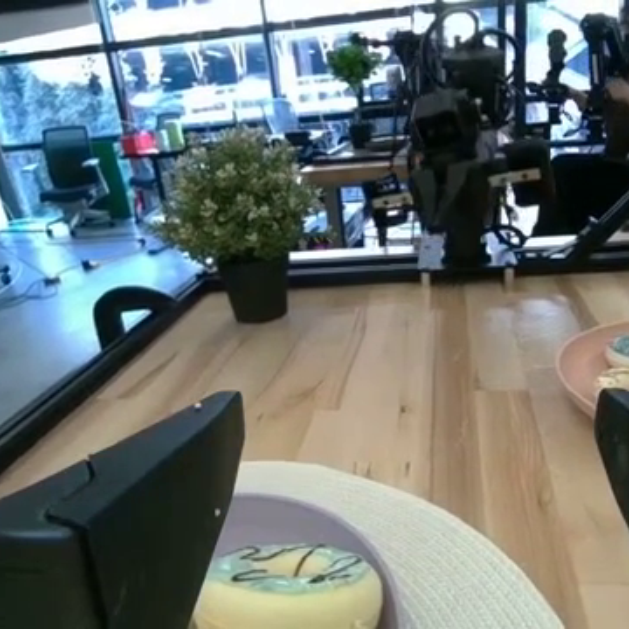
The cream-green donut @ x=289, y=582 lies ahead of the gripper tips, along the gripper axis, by 8.5 cm.
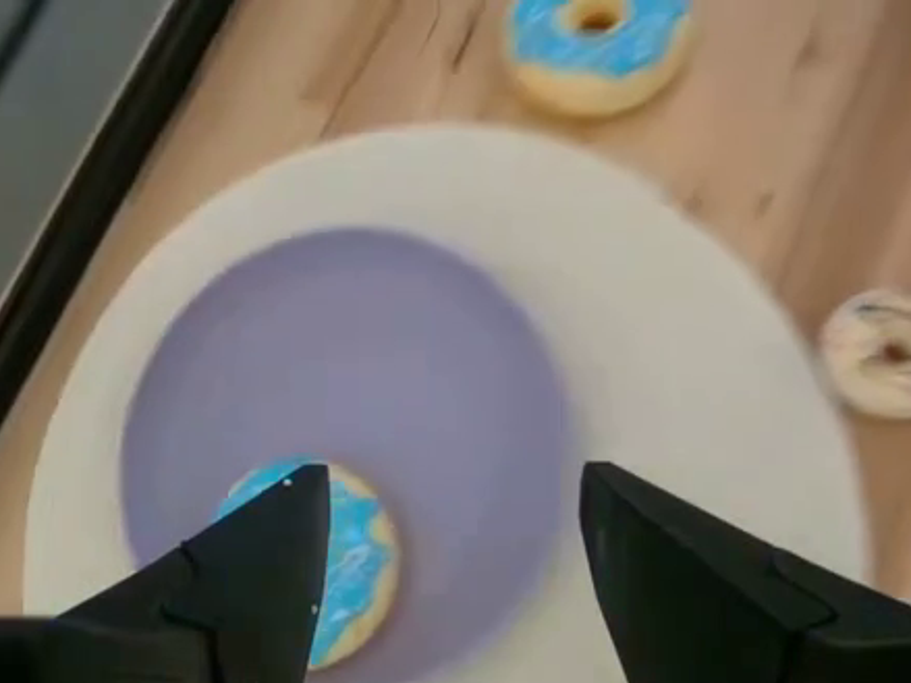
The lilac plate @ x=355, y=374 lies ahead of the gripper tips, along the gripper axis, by 18.7 cm.
